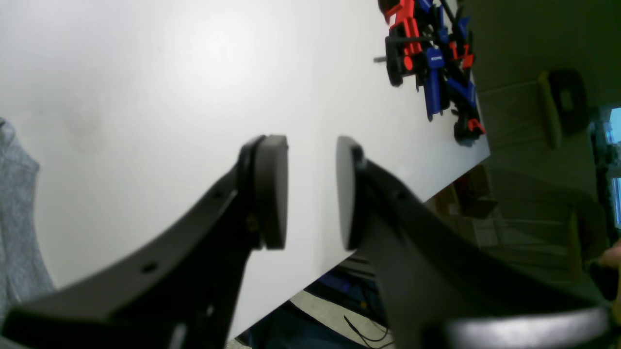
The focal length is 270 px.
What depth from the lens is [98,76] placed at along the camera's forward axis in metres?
0.202

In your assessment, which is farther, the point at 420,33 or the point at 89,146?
the point at 420,33

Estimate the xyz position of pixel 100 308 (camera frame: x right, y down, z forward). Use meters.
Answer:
(-0.034, 0.021, 0.042)

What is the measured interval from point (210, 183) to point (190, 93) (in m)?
0.085

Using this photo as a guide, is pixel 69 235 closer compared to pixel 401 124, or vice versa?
pixel 69 235

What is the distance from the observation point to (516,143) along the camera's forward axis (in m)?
2.099

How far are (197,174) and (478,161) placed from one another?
0.665 m

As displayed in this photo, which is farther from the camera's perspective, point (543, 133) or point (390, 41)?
point (543, 133)

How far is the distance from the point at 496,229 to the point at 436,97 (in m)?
2.127

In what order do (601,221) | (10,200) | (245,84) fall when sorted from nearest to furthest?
(10,200)
(245,84)
(601,221)

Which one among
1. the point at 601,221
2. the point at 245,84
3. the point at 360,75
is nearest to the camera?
the point at 245,84

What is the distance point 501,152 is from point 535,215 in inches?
21.18

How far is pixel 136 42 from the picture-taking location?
22.0 centimetres

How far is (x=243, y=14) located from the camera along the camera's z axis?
286mm

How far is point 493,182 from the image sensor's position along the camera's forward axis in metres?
2.199

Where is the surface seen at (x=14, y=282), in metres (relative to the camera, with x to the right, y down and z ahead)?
(-0.187, 0.068, 0.163)

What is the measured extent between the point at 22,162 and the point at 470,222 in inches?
95.16

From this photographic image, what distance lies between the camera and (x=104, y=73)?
0.204m

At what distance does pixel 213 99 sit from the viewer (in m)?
0.256

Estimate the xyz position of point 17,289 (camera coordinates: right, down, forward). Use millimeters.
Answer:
(-185, 72, 164)

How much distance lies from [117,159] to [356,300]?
57.3cm

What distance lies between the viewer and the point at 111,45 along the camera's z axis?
0.687 feet

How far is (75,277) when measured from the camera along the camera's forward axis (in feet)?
0.597
